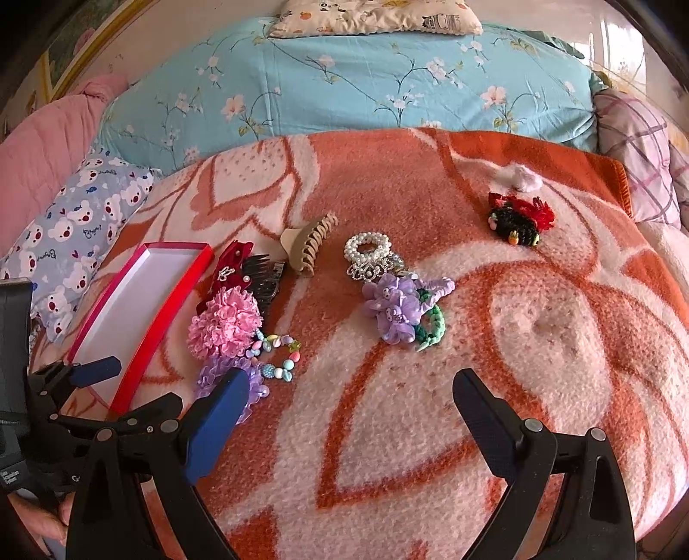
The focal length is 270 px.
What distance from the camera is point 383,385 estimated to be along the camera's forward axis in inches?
7.95

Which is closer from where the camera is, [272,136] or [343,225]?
[343,225]

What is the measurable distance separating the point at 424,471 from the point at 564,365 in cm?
15.1

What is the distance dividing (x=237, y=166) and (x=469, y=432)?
617 millimetres

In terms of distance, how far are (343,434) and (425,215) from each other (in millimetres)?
287

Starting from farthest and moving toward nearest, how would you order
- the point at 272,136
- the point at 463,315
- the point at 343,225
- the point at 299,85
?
1. the point at 272,136
2. the point at 299,85
3. the point at 343,225
4. the point at 463,315

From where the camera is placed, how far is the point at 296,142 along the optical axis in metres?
0.469

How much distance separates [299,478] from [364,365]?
10.8 centimetres

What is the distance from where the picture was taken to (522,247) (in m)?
0.273

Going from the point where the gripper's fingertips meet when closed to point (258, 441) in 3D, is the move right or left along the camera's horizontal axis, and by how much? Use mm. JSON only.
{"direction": "left", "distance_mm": 75}

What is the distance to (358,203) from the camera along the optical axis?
0.398 m

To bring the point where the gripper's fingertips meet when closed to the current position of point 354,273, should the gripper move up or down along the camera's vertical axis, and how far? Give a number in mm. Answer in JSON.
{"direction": "up", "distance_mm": 62}

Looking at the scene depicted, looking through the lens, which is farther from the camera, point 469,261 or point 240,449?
point 469,261

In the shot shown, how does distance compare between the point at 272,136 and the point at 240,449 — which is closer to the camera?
the point at 240,449

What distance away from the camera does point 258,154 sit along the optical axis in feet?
1.611

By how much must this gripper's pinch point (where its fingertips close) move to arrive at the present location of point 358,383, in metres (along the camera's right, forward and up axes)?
(0.007, 0.078, -0.034)

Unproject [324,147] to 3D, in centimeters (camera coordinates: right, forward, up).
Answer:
(-4.9, 46.3, 29.2)

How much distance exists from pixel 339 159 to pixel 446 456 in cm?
49.9

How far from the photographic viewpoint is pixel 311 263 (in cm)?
32.6

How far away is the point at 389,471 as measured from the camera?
15.2 cm

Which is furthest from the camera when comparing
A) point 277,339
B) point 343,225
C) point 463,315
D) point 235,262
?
point 343,225

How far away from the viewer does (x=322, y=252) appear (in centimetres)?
35.7

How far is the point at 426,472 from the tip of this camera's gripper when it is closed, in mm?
98

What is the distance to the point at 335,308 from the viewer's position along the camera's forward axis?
0.280m

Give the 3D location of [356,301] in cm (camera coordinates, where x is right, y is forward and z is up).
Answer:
(0.8, 27.9, -0.6)

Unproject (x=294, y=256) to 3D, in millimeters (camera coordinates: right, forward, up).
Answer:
(-70, 334, 51)

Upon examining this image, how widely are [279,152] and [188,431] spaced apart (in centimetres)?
54.8
